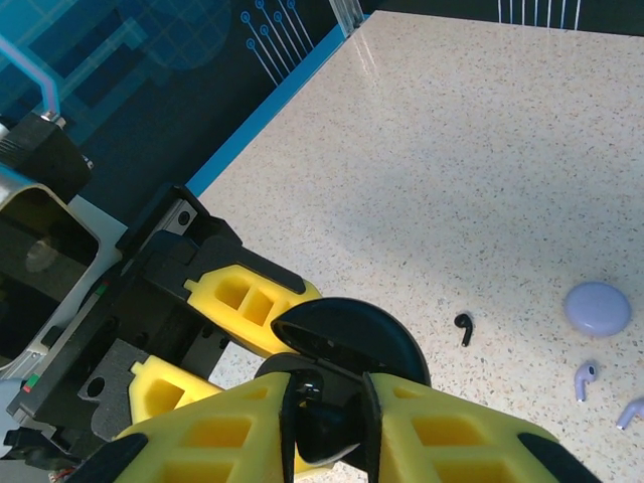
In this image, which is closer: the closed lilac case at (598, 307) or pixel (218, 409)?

Pixel (218, 409) sits closer.

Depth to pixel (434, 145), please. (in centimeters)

That's 53.1 centimeters.

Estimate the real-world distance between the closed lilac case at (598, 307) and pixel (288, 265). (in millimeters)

About 346 millimeters, straight-line.

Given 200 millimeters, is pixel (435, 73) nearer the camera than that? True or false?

False.

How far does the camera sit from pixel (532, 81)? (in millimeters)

About 516 millimeters.

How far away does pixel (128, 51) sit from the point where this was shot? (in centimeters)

Pixel (128, 51) sits about 59.3 centimeters away.

